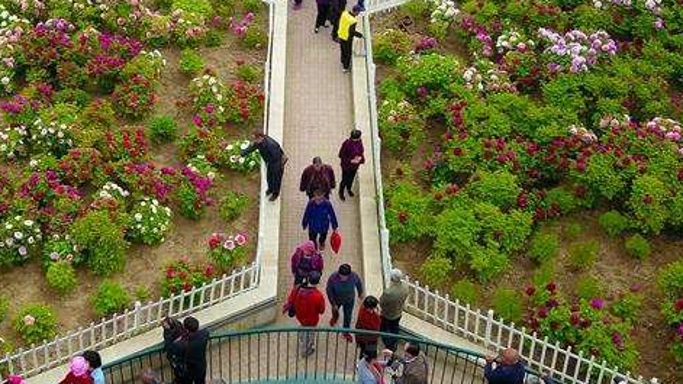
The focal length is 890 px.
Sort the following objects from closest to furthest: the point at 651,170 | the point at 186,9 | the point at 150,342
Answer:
the point at 150,342 → the point at 651,170 → the point at 186,9

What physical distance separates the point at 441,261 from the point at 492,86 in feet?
13.1

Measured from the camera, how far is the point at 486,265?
12.0m

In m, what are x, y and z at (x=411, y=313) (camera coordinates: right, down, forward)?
(0.90, 1.58, 11.62)

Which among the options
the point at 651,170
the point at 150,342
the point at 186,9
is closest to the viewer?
the point at 150,342

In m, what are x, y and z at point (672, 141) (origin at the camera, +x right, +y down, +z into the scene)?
(5.13, -0.80, 13.94)

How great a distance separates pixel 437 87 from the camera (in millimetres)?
14896

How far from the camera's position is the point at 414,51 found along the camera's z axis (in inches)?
611

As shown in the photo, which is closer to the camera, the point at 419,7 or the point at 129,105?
the point at 129,105

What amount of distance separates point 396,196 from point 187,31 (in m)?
5.33

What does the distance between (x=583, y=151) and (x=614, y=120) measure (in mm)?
898

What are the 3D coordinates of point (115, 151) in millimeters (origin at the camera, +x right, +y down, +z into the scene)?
(-3384, -608, 13104)

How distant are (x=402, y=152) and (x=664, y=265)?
165 inches

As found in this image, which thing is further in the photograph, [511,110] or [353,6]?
[353,6]

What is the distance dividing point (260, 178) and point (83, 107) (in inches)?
125

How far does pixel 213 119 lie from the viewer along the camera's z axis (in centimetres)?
1401

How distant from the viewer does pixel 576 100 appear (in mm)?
14497

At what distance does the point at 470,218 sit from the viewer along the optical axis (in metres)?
12.6

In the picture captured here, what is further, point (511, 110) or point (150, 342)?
point (511, 110)

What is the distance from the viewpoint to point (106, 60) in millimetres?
14538

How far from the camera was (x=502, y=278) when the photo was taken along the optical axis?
40.4 ft

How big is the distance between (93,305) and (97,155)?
2.71 meters

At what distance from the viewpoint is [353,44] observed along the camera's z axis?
16.1m
